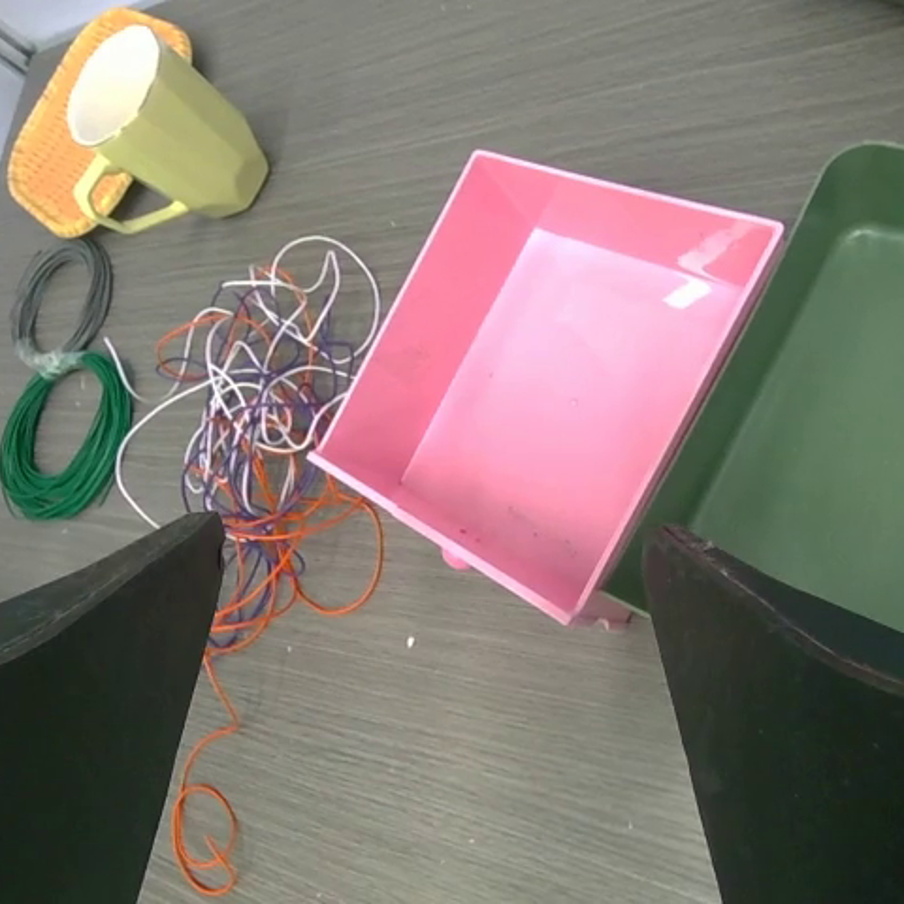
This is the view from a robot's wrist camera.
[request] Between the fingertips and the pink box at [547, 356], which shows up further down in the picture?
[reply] The fingertips are further down in the picture.
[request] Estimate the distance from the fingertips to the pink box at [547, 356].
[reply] Estimated at 24.4 centimeters.
